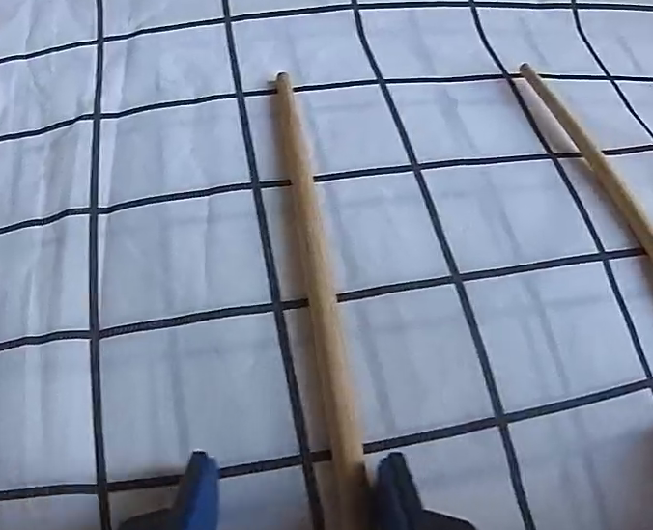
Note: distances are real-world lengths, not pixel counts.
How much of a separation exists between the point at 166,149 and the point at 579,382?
133 mm

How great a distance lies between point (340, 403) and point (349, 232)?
0.05 metres

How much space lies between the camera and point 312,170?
0.555 ft

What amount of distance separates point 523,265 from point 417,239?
1.18 inches

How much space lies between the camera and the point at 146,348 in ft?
0.45

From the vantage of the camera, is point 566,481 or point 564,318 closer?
point 566,481

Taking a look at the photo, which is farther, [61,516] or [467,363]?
[467,363]

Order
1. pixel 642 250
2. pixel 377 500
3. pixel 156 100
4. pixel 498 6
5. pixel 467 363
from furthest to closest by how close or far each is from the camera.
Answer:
pixel 498 6, pixel 156 100, pixel 642 250, pixel 467 363, pixel 377 500

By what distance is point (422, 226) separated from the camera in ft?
0.53

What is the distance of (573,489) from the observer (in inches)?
4.87

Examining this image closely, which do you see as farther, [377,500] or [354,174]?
[354,174]

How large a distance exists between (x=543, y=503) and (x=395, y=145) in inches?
4.30

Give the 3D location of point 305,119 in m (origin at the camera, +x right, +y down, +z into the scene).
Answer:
(-0.006, -0.045, 0.180)

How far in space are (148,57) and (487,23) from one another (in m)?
0.13

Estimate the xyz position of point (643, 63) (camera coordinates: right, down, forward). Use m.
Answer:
(0.133, -0.087, 0.213)

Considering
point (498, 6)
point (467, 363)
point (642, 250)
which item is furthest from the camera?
point (498, 6)

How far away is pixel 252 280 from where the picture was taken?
0.489 ft

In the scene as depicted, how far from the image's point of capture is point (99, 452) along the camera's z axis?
0.404ft

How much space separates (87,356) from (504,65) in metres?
0.17

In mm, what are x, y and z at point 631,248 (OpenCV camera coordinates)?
(91, -7, 161)

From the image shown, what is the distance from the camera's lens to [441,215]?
0.16 meters

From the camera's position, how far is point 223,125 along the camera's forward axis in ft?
0.58

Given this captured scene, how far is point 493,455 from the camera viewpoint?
0.419ft
